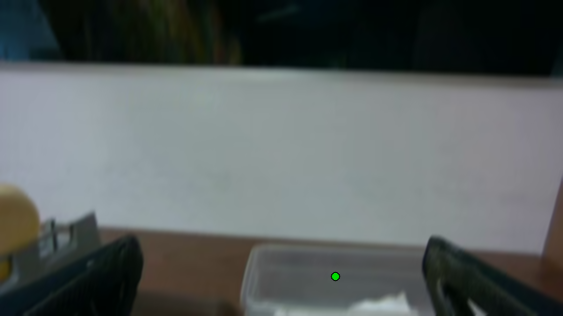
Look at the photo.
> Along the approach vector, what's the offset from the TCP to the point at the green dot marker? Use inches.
9.1 in.
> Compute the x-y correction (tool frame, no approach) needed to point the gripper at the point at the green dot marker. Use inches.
Right 3.1 in, then down 10.2 in.
